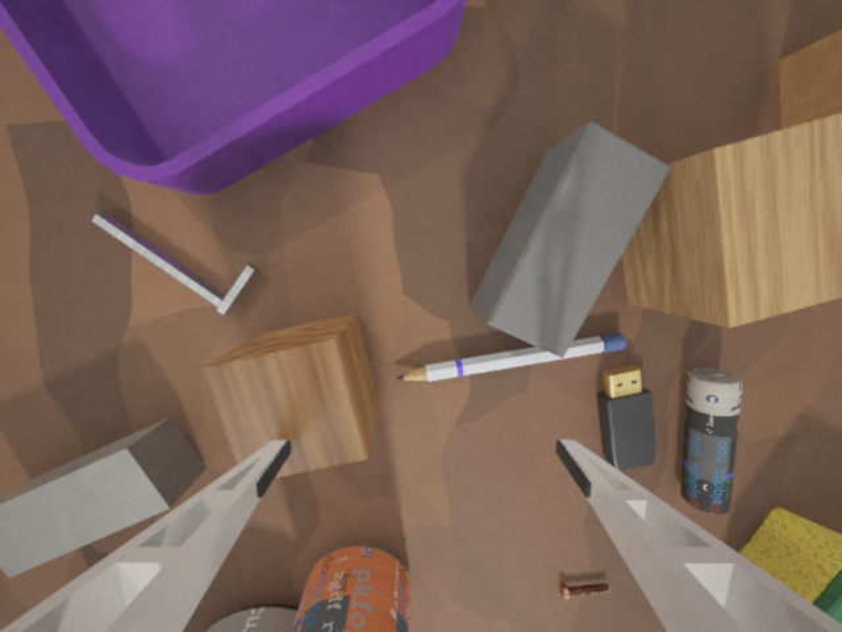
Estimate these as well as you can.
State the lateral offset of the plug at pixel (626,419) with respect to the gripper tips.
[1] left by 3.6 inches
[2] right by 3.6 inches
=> 2
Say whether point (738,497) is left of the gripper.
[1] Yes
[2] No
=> 2
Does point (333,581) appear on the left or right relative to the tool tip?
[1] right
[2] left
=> 2
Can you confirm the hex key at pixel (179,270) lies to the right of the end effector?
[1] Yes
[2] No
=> 2
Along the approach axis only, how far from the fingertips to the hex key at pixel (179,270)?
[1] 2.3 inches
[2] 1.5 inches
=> 2
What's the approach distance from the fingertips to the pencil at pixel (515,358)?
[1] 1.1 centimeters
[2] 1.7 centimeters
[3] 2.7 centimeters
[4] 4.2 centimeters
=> 4
